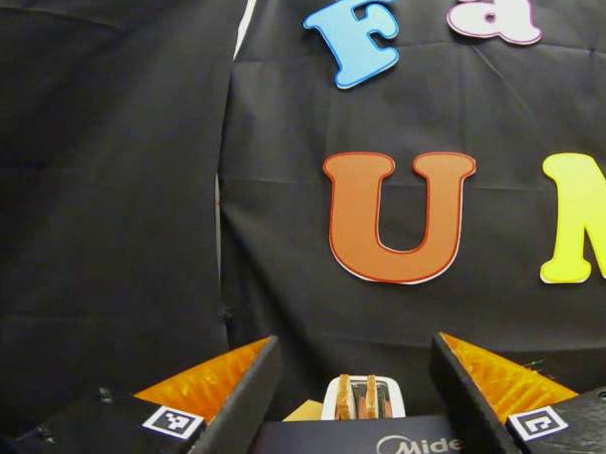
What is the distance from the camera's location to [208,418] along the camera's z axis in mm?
86

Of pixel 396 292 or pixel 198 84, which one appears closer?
pixel 396 292

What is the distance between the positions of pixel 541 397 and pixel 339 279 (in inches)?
22.83

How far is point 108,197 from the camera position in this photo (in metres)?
0.567

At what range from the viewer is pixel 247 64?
0.750 m

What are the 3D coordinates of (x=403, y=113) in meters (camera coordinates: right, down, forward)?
(0.202, -0.272, 0.600)

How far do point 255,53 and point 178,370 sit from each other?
0.945 meters

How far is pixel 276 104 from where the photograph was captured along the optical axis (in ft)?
2.350

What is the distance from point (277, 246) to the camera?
2.305ft

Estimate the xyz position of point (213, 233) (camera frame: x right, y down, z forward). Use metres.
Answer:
(-0.218, 0.019, 0.750)

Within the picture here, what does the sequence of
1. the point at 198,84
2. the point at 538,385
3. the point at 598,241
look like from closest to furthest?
1. the point at 538,385
2. the point at 598,241
3. the point at 198,84

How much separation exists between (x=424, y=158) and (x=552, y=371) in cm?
59.1

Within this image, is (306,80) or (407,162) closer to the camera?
(407,162)

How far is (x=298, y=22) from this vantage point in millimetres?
710

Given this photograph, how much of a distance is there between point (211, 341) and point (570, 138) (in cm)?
97.3

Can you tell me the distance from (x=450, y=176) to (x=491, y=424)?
0.573m

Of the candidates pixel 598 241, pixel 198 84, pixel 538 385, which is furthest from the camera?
pixel 198 84

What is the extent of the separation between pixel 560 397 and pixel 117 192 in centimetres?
71.6

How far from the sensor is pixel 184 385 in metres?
0.108

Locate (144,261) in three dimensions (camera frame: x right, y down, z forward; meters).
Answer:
(-0.350, 0.086, 0.628)

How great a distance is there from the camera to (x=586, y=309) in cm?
41.9

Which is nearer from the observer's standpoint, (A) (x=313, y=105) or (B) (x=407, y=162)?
(B) (x=407, y=162)

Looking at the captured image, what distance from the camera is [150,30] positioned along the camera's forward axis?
54.7 centimetres
